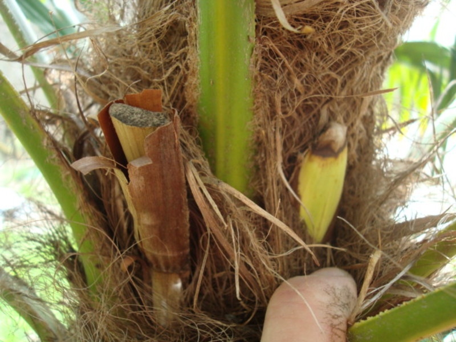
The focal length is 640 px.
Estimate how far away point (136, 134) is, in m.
0.177
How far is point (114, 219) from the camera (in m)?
0.210
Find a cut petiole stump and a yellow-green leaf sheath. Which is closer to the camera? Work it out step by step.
Cut petiole stump: pixel (153, 195), depth ≈ 18.2 cm
Yellow-green leaf sheath: pixel (322, 180), depth ≈ 21.3 cm
Compare the depths: 18.2 < 21.3
Closer: cut petiole stump
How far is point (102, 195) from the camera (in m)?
0.209
